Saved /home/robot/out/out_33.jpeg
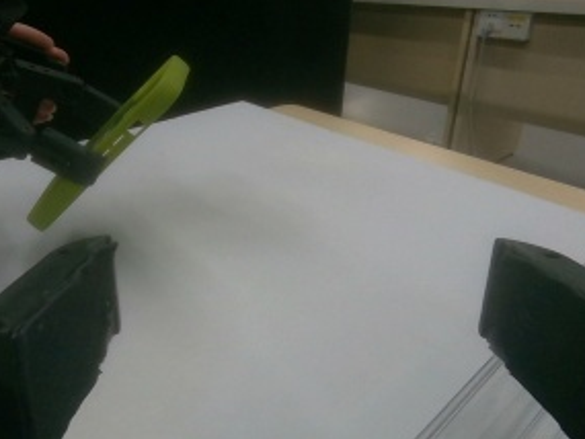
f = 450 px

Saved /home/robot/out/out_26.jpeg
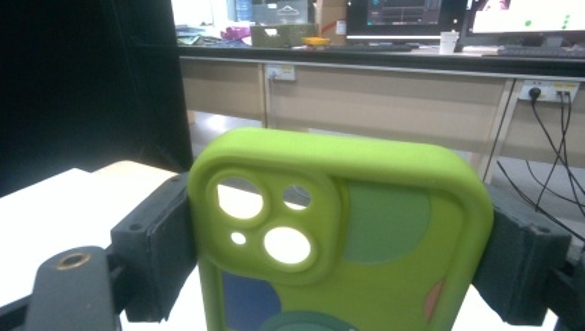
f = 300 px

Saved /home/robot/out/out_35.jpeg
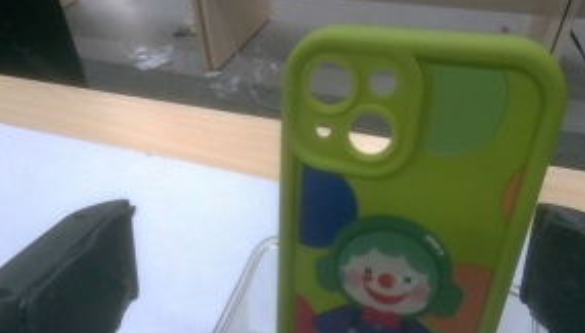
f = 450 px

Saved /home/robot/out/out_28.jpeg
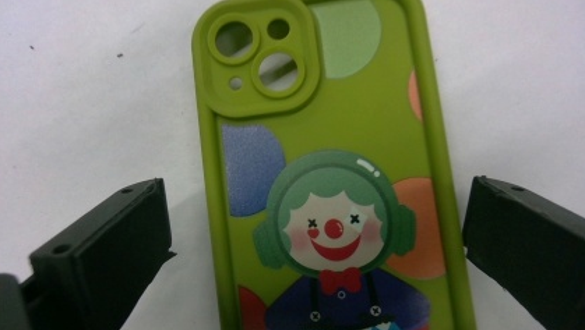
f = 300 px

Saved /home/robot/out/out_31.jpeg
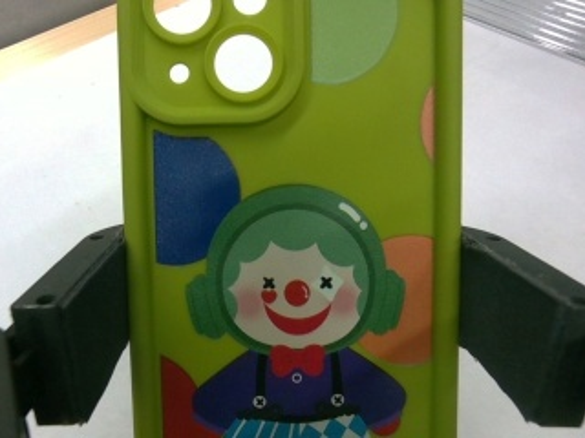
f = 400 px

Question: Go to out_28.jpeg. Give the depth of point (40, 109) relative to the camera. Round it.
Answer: 12 centimeters

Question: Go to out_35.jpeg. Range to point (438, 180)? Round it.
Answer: 13 centimeters

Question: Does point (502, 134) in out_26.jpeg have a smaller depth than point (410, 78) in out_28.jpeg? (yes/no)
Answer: No

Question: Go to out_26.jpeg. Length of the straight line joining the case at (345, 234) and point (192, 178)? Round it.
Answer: 4 centimeters

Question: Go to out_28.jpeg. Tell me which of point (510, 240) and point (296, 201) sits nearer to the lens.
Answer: Point (510, 240)

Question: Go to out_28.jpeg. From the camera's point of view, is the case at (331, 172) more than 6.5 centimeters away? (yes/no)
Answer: Yes

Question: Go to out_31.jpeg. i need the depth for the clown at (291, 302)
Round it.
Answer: 8 centimeters

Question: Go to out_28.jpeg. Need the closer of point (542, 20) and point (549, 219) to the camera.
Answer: Point (549, 219)

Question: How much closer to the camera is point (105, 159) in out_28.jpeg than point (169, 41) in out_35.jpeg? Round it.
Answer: 194 centimeters

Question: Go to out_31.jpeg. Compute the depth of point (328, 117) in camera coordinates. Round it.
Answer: 8 centimeters

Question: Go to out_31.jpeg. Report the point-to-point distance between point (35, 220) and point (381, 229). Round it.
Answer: 21 centimeters

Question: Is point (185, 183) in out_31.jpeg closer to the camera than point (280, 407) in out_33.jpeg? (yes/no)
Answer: Yes

